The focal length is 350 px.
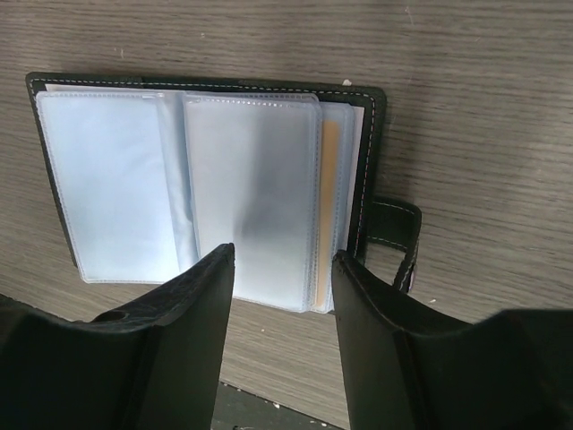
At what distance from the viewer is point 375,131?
0.126 metres

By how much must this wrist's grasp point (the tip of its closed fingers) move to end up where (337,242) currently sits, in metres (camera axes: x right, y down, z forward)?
(0.024, -0.006, -0.003)

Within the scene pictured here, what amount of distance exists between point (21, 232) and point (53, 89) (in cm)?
14.0

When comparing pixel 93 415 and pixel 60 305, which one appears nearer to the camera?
pixel 93 415

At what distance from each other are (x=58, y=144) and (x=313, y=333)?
0.495ft

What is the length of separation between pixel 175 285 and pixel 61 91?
4.17 inches

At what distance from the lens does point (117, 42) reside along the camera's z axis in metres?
0.154

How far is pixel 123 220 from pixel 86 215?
18 millimetres

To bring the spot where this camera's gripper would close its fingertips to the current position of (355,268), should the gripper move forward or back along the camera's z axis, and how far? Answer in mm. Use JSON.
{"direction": "back", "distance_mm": 31}

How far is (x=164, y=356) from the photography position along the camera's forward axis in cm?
6.7

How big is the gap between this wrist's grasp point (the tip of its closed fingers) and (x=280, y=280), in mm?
16

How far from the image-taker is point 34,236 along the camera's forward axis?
9.36 inches

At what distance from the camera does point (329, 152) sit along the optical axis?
0.429ft

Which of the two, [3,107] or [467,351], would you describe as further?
[3,107]

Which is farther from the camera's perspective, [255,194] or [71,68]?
[71,68]

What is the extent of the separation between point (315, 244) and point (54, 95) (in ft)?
0.414

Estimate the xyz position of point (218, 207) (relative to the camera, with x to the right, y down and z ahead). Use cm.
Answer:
(-3.1, -0.3, 15.6)

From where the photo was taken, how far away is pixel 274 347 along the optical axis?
0.650ft

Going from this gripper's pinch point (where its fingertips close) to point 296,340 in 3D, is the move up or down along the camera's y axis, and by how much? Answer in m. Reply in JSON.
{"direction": "down", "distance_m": 0.051}

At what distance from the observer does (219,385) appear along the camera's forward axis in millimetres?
232

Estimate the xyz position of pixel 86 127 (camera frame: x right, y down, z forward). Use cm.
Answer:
(-8.6, -3.7, 14.8)

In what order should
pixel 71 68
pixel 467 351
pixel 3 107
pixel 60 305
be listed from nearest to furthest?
pixel 467 351 < pixel 71 68 < pixel 3 107 < pixel 60 305

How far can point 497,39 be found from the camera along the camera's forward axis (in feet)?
0.350

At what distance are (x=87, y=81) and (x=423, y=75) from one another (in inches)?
5.47

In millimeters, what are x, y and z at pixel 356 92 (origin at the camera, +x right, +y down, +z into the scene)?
(24, -43, 124)

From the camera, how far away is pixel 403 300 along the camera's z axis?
91 mm

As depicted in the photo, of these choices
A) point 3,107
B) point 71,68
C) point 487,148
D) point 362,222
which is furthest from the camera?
point 3,107
